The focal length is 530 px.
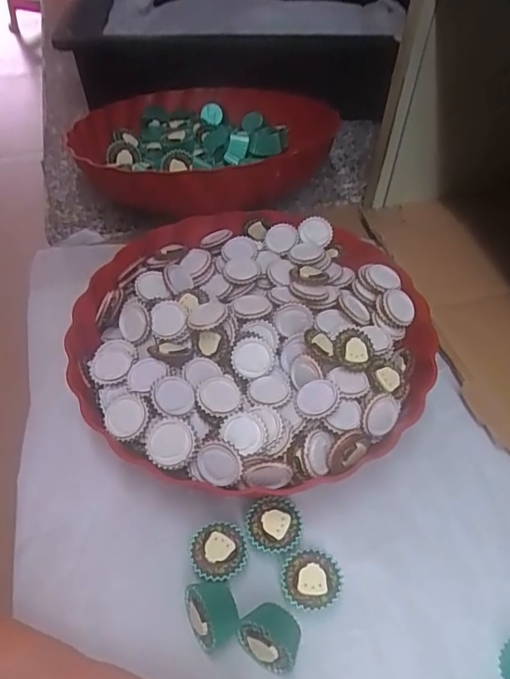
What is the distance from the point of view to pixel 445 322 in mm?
424

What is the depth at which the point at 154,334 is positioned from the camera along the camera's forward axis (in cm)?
35.4

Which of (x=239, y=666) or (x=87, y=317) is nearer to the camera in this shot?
(x=239, y=666)

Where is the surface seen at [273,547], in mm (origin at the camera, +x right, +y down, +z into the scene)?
(11, 118, 295)

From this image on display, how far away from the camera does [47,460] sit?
0.345 metres

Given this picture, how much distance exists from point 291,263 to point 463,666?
274mm

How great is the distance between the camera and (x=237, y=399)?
0.321 meters

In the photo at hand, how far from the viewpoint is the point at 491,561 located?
0.305m

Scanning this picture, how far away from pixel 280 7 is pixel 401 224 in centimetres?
51.3

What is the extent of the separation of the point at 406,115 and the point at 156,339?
0.919ft

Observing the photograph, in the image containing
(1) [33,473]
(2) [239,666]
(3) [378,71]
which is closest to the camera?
(2) [239,666]

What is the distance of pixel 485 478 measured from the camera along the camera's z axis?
0.334 meters

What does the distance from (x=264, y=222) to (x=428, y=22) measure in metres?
0.185

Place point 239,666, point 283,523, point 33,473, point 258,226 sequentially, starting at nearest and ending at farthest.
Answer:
1. point 239,666
2. point 283,523
3. point 33,473
4. point 258,226

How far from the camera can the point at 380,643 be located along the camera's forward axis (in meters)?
0.281

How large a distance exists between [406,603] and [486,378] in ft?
0.574

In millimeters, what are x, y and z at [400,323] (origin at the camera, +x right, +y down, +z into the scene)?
(103, -11, 372)

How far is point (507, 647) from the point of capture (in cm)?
27.6

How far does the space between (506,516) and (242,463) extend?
16.7 cm

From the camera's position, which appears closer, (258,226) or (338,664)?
(338,664)

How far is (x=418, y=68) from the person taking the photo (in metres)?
0.412

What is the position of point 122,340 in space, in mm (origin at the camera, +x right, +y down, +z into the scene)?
(-90, 1, 358)

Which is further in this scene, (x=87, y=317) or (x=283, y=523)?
(x=87, y=317)
